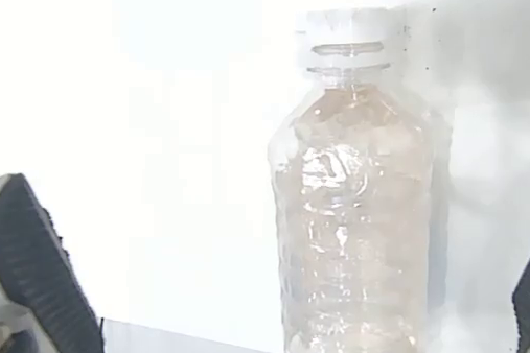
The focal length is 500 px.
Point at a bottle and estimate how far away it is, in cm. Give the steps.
Pixel: (351, 158)
Opposite edges: (277, 224), (428, 224)
Apparent size = 428 - 277 = 151 px
Actual size ≈ 6.3 cm
Distance from the camera = focal length * actual size / apparent size = 500 * 6.3 / 151 = 20.9 cm
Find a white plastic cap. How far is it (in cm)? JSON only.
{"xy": [384, 24], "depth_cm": 20.4}
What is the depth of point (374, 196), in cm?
19.6
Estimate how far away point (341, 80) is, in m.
0.184
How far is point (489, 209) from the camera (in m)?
0.228
